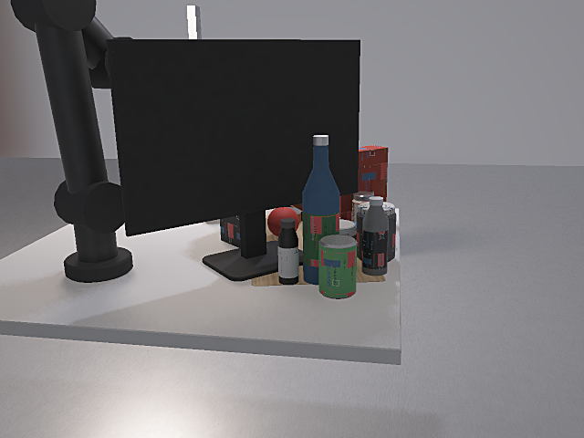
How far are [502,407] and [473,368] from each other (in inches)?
9.29

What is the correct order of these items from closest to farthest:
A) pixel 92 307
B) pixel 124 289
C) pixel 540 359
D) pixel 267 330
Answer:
1. pixel 267 330
2. pixel 92 307
3. pixel 124 289
4. pixel 540 359

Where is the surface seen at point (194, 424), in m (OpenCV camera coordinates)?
(-0.298, 0.630, 1.735)

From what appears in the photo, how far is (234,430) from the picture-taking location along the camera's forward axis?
170.6 centimetres

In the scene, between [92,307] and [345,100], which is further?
[345,100]

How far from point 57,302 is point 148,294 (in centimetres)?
17.3

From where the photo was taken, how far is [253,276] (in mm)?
1202

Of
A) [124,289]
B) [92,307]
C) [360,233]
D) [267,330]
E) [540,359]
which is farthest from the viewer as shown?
[540,359]

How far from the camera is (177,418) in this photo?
176.7 centimetres

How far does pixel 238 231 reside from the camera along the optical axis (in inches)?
54.48

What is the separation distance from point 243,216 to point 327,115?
0.308 meters

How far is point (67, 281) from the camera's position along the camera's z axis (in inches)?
47.59

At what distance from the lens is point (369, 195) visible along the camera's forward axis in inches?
58.07

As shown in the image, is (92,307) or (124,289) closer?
(92,307)

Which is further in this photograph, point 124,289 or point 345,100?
point 345,100

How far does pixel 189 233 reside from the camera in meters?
1.527

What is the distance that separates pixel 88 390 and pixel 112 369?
0.140 m

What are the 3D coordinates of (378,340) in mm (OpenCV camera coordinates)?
(142, 201, 936)

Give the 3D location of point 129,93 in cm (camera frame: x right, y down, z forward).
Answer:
(-30.1, -23.2, 104.8)

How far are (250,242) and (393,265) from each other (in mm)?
327

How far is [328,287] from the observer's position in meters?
1.094

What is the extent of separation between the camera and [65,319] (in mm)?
1031

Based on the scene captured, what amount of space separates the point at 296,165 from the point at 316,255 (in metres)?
0.253
